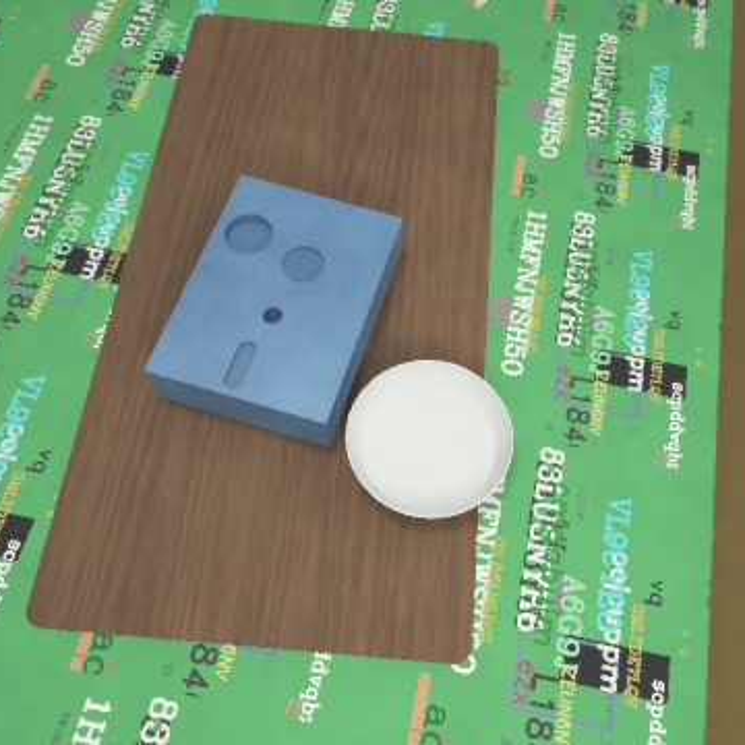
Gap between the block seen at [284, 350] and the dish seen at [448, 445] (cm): 0.9 cm
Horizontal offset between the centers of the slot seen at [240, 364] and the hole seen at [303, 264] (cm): 9.3 cm
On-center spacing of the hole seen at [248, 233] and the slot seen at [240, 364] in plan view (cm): 11.1 cm
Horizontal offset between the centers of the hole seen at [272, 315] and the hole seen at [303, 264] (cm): 4.9 cm
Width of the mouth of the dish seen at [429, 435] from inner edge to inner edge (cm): 11.8 cm
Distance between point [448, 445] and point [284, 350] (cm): 13.8 cm
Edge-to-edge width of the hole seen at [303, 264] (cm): 3.3 cm
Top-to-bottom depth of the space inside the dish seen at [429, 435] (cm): 1.8 cm
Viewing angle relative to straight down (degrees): 25°
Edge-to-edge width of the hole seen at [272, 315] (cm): 1.4 cm
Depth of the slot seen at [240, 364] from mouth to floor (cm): 0.5 cm
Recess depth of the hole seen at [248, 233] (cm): 1.1 cm
